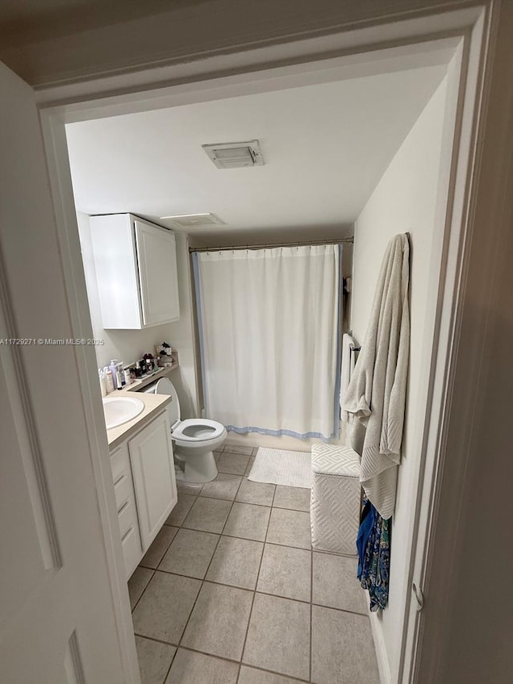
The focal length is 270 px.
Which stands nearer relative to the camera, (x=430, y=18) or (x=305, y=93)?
(x=430, y=18)

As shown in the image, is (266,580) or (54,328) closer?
(54,328)

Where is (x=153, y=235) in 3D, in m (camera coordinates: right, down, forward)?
(-0.78, -0.81, 2.04)

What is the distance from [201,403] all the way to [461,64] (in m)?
2.88

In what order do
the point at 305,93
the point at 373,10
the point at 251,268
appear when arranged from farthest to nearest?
1. the point at 251,268
2. the point at 305,93
3. the point at 373,10

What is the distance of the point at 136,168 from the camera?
117cm

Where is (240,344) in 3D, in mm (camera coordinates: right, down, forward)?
(-156, 19, 2664)

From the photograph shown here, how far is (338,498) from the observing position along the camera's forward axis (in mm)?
1637

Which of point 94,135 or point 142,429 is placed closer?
point 94,135

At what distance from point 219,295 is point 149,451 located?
1.52m

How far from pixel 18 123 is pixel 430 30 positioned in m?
0.73

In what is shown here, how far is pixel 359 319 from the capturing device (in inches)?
75.0

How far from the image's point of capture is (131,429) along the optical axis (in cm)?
140

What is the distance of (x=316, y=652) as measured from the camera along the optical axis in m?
1.22

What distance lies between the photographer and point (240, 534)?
1.82 meters

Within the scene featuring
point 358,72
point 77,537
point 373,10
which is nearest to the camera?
point 373,10

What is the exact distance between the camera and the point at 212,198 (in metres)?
1.54

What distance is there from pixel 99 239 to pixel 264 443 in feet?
7.70

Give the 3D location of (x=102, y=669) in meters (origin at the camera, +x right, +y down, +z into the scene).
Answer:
(-0.41, 0.88, 0.71)

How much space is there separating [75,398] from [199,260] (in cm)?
211

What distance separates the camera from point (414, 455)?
734mm

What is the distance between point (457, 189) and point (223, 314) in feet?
7.43

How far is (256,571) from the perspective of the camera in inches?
62.1
